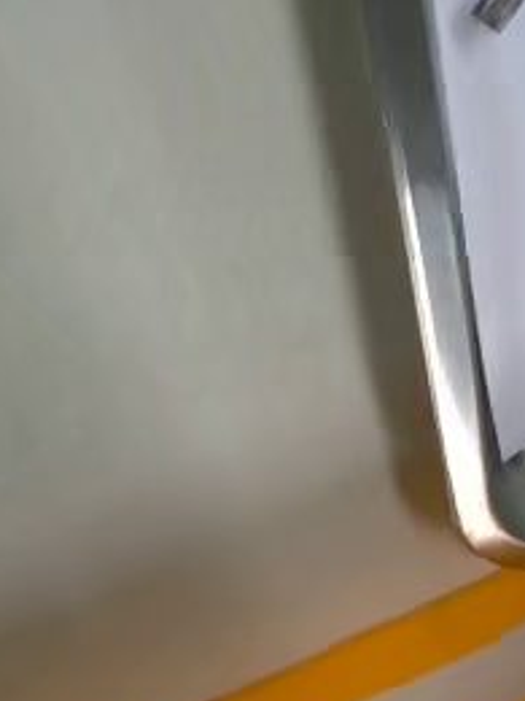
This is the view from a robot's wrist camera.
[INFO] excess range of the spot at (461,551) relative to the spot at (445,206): 8.9cm
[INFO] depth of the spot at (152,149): 22.2cm
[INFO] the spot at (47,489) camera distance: 26.0cm
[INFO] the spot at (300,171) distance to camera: 23.5cm
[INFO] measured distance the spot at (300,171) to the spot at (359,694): 15.6cm
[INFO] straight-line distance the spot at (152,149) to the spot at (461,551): 16.2cm
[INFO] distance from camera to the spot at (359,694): 30.9cm
